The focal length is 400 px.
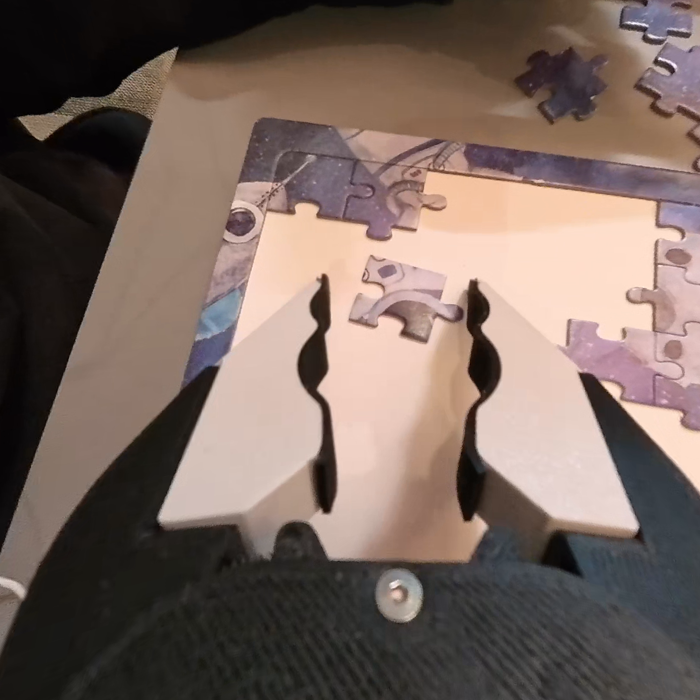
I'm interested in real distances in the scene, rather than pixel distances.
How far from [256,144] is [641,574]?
0.186 m

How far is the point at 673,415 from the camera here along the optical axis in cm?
13.1

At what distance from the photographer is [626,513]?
0.060m

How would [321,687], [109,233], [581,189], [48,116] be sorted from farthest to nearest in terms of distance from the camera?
[48,116] > [109,233] > [581,189] > [321,687]

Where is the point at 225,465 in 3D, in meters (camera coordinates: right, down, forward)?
(-0.021, 0.020, 0.075)

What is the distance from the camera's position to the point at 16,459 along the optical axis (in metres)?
0.168

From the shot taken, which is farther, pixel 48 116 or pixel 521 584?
pixel 48 116

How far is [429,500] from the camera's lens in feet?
0.459

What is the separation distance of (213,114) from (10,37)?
0.363 ft

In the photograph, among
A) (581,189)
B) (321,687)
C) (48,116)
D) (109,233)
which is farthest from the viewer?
(48,116)

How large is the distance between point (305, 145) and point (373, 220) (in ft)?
0.151

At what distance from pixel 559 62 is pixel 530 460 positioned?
0.597 feet

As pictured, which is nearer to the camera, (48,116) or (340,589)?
(340,589)

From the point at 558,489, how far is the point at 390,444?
0.083m

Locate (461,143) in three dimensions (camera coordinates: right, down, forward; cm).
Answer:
(4.8, -8.8, 15.8)

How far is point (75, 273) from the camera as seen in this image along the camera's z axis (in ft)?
0.639

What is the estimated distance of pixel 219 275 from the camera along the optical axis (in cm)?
16.5

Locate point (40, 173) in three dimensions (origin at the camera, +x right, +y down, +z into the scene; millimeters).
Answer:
(-171, -101, 244)

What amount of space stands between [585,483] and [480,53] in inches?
7.32

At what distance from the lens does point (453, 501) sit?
13.9 centimetres

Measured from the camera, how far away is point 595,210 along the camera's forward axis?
0.479 ft

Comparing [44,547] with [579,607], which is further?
[44,547]

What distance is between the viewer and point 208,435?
8.1cm
